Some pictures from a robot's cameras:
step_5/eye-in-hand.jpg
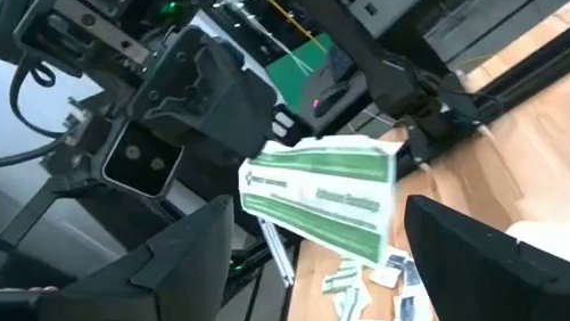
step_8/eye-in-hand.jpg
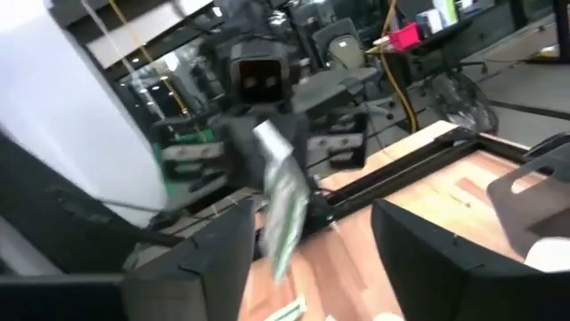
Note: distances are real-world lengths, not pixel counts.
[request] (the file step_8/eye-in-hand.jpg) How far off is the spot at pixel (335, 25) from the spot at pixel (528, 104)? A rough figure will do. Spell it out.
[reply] seventy-six inches
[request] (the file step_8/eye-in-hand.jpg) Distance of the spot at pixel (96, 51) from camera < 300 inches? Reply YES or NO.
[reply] YES
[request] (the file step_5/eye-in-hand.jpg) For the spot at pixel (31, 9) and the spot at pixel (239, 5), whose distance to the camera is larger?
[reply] the spot at pixel (239, 5)
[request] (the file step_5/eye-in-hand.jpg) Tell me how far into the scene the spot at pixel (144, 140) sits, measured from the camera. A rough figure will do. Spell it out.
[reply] nine inches
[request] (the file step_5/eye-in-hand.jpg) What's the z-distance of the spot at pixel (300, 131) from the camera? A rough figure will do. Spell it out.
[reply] eleven inches
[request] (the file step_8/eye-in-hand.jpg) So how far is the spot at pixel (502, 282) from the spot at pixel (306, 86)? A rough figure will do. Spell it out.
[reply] forty-four inches
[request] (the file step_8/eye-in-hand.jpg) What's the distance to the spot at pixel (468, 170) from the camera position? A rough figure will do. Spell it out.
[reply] twenty inches
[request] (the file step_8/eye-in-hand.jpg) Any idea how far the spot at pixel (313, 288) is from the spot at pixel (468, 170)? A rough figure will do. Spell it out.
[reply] thirteen inches
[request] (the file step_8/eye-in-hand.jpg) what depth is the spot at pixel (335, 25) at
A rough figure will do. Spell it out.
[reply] one hundred twenty-three inches
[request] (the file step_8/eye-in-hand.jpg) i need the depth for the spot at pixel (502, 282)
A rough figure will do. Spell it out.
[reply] two inches
